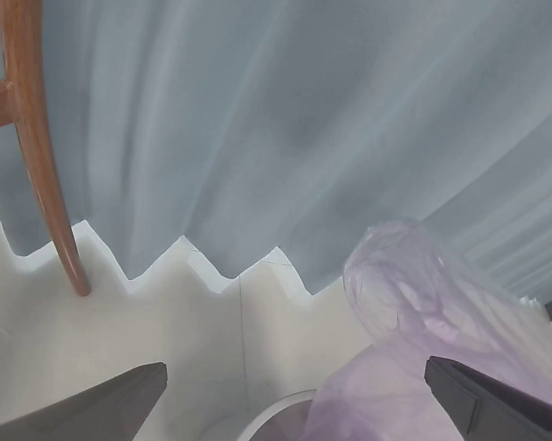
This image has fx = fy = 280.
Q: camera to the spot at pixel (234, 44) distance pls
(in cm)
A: 24.0
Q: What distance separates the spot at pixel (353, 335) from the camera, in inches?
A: 25.3
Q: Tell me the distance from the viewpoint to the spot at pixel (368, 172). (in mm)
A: 439
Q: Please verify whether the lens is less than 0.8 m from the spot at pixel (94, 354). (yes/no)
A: Yes
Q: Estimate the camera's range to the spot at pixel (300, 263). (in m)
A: 0.593
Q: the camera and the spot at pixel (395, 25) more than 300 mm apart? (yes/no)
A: No
